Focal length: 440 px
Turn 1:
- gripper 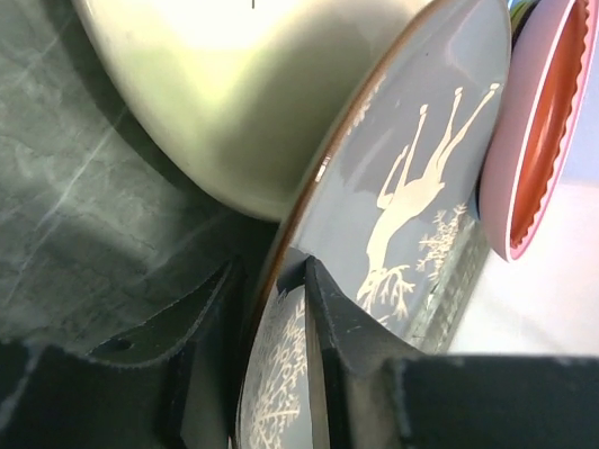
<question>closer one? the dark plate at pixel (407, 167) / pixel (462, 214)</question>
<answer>The dark plate at pixel (407, 167).</answer>
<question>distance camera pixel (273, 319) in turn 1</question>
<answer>13.0cm.</answer>
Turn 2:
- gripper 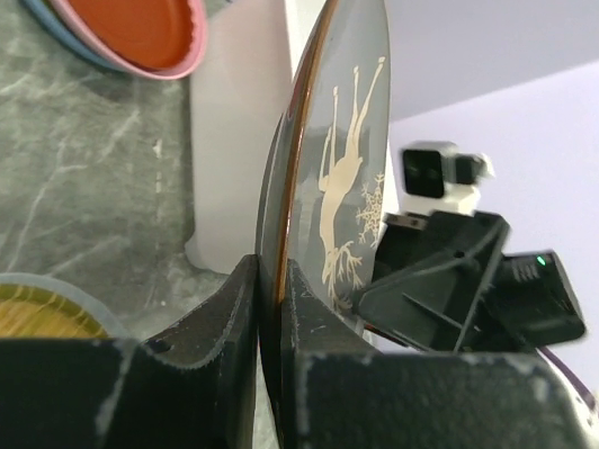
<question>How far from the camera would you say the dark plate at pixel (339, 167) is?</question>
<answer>20.5cm.</answer>
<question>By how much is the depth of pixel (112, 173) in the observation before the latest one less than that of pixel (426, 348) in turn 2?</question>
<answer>15.0cm.</answer>
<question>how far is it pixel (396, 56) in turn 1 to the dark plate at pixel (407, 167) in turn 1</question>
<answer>7.0cm.</answer>
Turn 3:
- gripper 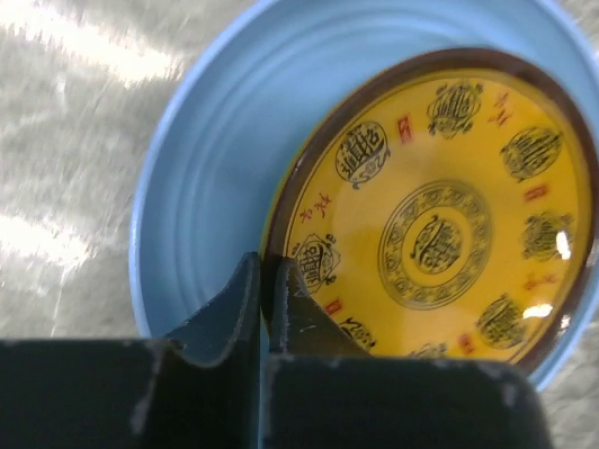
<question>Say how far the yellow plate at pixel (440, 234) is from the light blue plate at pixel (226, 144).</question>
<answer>8.8cm.</answer>
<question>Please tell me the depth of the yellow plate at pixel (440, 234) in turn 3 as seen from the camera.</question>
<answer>17.2cm.</answer>
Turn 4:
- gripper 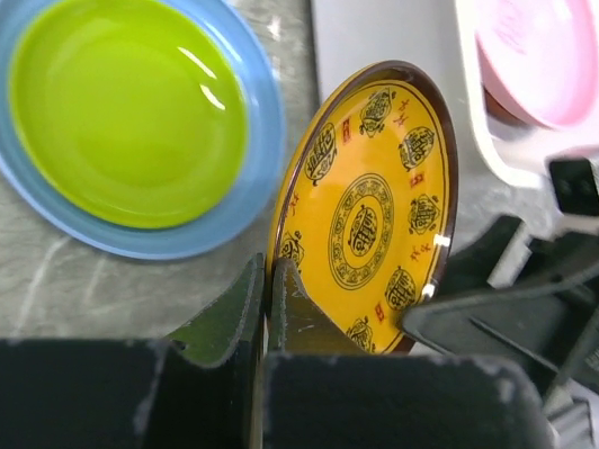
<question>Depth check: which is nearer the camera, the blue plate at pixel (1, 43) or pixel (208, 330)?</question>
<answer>Pixel (208, 330).</answer>
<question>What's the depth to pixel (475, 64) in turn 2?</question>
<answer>85.0cm.</answer>
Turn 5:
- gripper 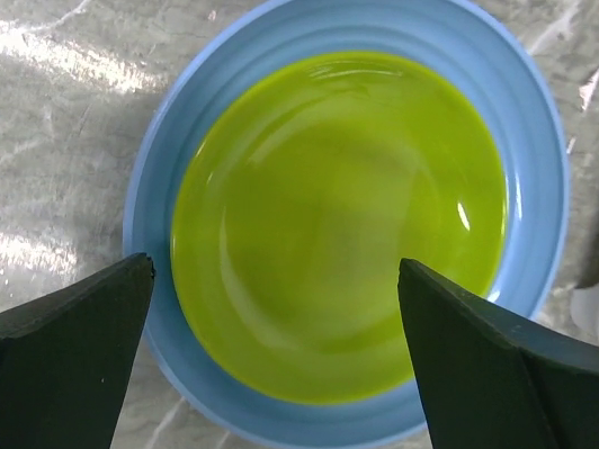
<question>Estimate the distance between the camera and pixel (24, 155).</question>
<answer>15.9cm.</answer>
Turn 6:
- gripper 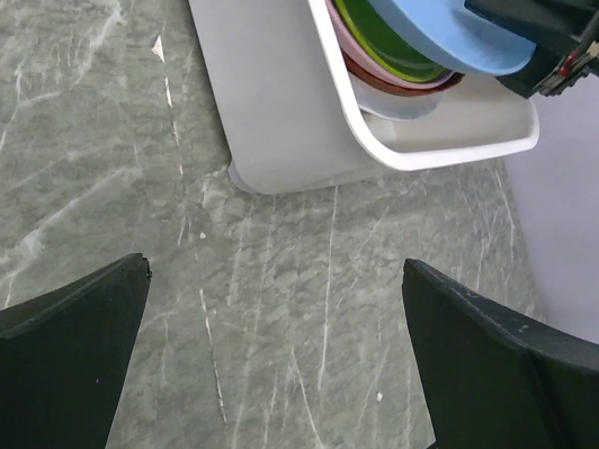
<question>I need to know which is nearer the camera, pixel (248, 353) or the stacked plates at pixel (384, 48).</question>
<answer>The stacked plates at pixel (384, 48).</answer>
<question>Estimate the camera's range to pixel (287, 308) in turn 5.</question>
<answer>19.2cm.</answer>
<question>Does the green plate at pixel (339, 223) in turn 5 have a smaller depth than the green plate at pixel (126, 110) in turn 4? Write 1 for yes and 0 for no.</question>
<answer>1</answer>
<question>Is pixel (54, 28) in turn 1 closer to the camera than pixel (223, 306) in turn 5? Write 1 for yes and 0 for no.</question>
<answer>1</answer>
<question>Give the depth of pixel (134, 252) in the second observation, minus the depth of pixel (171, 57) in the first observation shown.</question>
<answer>30.4cm.</answer>
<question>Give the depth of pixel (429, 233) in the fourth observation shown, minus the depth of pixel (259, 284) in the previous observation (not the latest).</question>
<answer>5.7cm.</answer>
